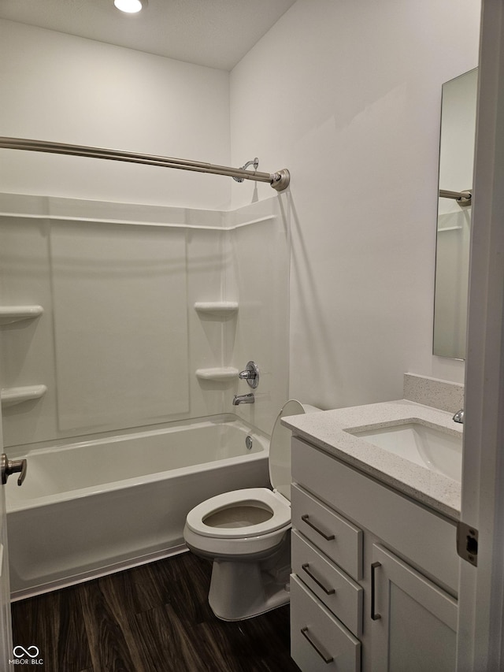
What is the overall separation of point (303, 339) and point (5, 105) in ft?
6.92

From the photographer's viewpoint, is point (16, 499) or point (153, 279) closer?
point (16, 499)

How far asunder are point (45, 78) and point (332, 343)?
87.5 inches

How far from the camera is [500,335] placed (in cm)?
54

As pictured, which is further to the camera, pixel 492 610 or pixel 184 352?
pixel 184 352

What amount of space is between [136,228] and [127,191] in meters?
0.23

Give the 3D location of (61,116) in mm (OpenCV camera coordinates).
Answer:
(-1124, -1293, 2510)

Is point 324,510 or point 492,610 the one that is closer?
point 492,610

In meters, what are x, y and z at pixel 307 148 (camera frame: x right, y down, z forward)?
(0.28, -0.95, 2.17)

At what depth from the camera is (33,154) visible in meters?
2.47

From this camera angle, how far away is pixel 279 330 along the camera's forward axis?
2.49m

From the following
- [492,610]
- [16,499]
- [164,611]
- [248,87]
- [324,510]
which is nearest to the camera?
[492,610]

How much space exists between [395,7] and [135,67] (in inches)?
67.5

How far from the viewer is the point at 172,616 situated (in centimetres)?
179

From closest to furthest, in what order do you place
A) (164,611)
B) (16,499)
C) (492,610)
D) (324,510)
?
1. (492,610)
2. (324,510)
3. (164,611)
4. (16,499)

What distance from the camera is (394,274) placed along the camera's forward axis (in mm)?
1692

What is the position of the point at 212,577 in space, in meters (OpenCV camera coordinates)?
(-0.17, 1.05, 1.84)

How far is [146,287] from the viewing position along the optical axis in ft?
9.12

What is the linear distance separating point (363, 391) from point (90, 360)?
1.68m

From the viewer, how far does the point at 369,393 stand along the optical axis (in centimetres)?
185

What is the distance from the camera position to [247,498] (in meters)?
1.99

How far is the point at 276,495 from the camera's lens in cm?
197

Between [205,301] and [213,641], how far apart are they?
196cm
